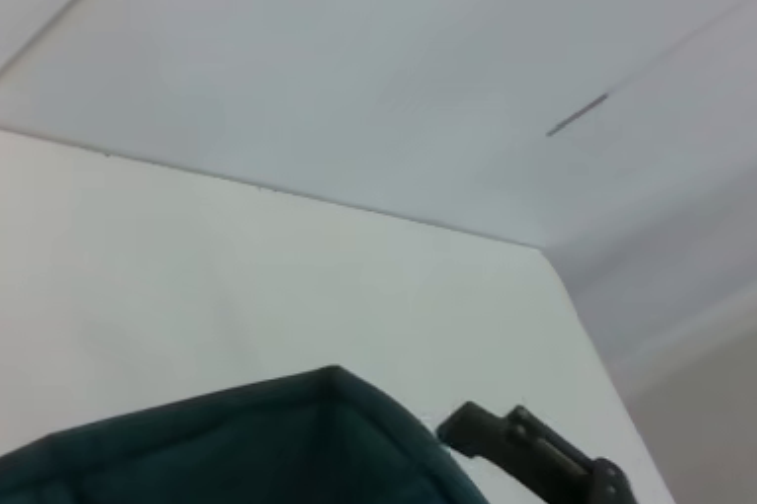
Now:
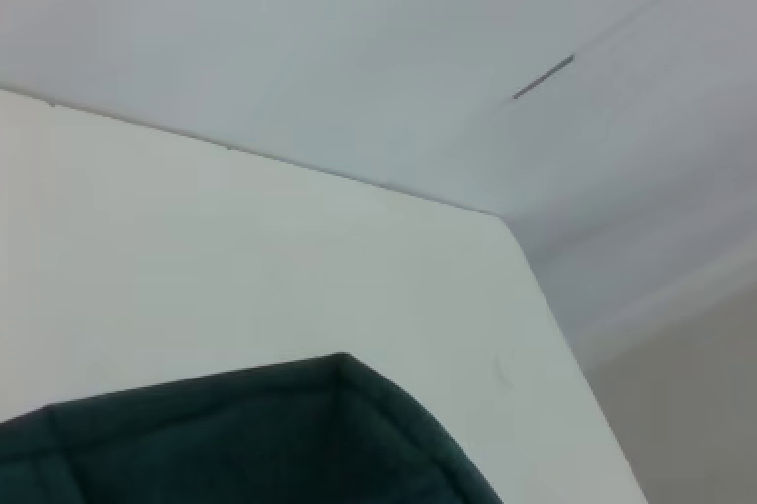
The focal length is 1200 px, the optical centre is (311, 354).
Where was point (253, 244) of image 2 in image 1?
[296, 283]
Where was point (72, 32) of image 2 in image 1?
[120, 86]
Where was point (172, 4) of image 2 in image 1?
[217, 57]
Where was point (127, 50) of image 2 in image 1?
[173, 101]
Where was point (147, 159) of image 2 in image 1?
[192, 203]
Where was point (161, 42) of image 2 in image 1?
[205, 92]
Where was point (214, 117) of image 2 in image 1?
[256, 161]
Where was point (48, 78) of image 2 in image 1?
[97, 129]
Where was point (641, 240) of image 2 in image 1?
[678, 266]
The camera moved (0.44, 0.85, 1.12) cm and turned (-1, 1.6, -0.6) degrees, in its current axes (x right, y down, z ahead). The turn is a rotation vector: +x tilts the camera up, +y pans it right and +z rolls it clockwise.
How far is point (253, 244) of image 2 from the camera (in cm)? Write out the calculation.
Match in image 1: (296, 283)
Lens distortion: small
Corrected for the turn = (296, 283) rotated by (1, -1.6, 0.6) degrees = (263, 262)
Shift in y = 262 − 244 = 18 px
Pixels from centre = 262 − 354 = -92 px
Depth = (focal length × move down − pixels from centre × move ahead) / shift = (1200 × 0.85 − (-92) × 1.12) / 18 = (1020 − (-103.04)) / 18 = 1123.04 / 18 = 62.4 cm
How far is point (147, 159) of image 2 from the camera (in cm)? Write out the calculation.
Match in image 1: (192, 203)
Lens distortion: small
Corrected for the turn = (192, 203) rotated by (1, -1.6, 0.6) degrees = (159, 180)
Shift in y = 180 − 159 = 21 px
Pixels from centre = 180 − 354 = -174 px
Depth = (focal length × move down − pixels from centre × move ahead) / shift = (1200 × 0.85 − (-174) × 1.12) / 21 = (1020 − (-194.88)) / 21 = 1214.88 / 21 = 57.9 cm
